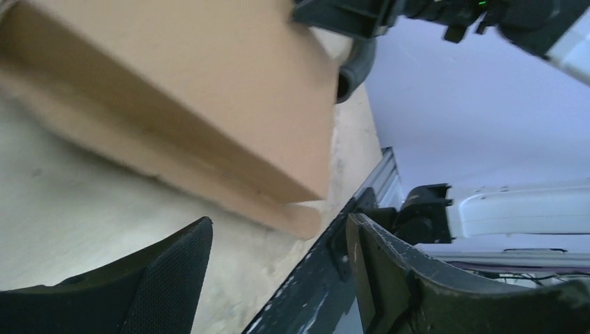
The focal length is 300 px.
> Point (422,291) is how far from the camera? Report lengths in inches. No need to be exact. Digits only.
3
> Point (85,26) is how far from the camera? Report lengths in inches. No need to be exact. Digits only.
6
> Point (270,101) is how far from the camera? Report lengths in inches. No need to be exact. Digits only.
10
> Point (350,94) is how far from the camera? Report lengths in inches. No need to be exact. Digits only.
18
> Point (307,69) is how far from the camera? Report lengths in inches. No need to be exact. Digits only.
12
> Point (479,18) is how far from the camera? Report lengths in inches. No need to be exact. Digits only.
13
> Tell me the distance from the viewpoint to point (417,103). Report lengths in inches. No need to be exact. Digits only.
26
